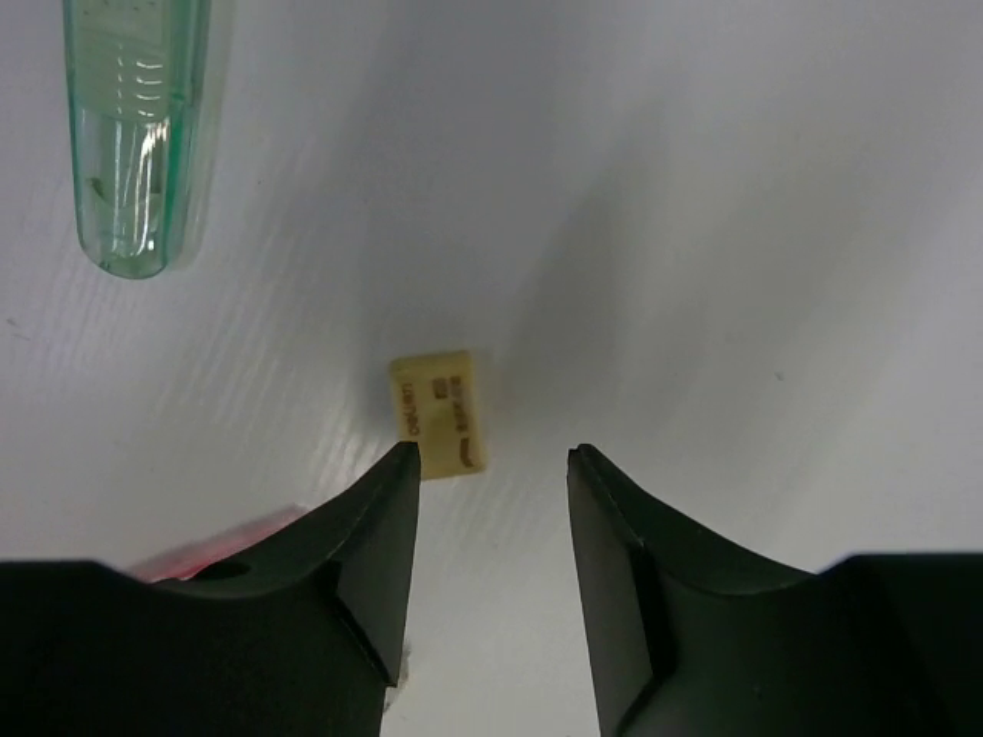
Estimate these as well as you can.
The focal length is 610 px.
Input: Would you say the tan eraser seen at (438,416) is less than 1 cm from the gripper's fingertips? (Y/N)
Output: N
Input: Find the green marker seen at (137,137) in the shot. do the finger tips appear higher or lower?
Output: The finger tips are lower in the shot.
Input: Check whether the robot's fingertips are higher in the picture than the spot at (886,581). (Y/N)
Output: Y.
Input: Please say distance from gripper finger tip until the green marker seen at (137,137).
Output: 0.11 m in a straight line.
